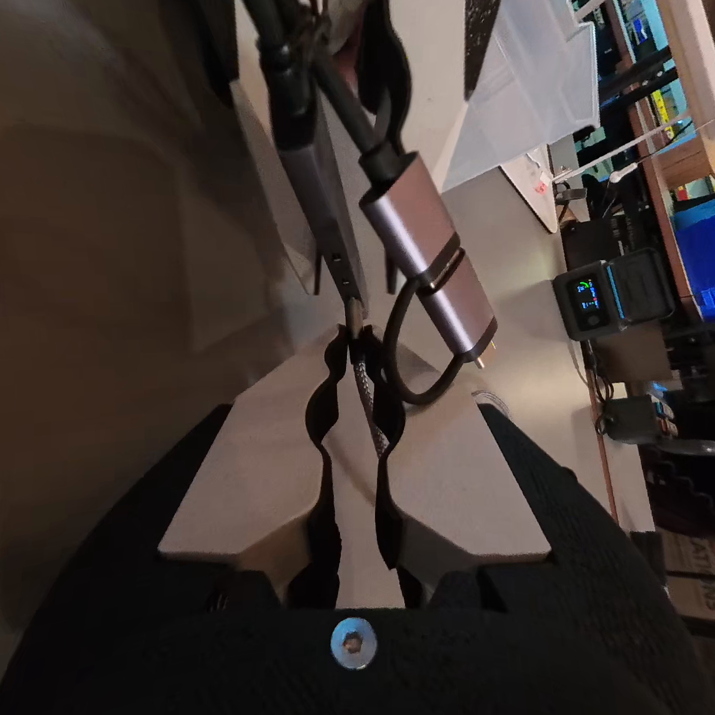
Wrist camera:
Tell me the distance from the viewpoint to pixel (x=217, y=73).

around 0.154m

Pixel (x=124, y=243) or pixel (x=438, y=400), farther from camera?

pixel (x=124, y=243)

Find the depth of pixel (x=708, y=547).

around 2.877m

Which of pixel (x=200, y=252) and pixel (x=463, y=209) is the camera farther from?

pixel (x=463, y=209)

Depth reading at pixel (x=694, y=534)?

around 1.653m

